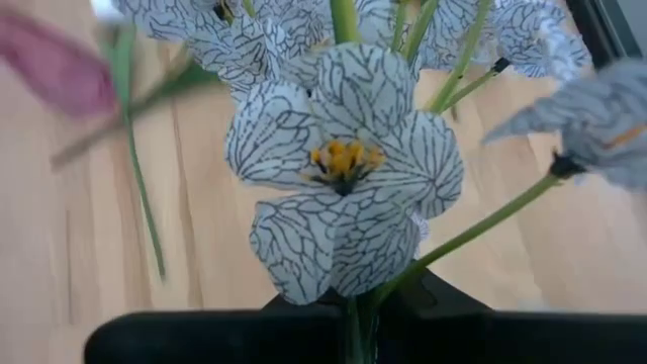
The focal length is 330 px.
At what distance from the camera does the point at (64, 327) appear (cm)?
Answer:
30.6 centimetres
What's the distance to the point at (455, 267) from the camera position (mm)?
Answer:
342 millimetres
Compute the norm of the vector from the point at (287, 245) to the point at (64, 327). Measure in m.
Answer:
0.358 metres
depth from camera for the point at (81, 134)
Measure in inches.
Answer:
13.3 inches
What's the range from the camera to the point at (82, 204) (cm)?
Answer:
32.5 centimetres
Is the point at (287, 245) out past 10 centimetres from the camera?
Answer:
no
